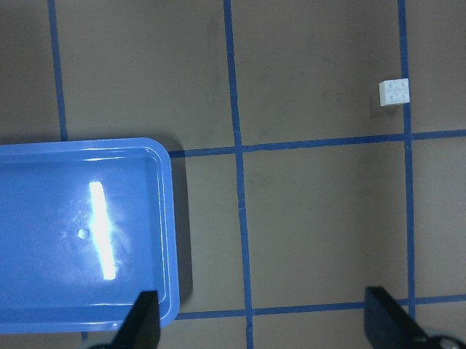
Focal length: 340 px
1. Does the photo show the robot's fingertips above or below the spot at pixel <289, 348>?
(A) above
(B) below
A
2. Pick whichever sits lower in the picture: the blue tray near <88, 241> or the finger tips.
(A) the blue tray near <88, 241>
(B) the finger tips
B
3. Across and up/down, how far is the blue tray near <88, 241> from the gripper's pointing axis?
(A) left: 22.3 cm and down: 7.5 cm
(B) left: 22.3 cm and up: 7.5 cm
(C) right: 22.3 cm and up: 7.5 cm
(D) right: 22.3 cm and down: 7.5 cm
A
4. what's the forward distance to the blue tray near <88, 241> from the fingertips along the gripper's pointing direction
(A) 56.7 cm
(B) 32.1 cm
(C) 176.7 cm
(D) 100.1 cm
B
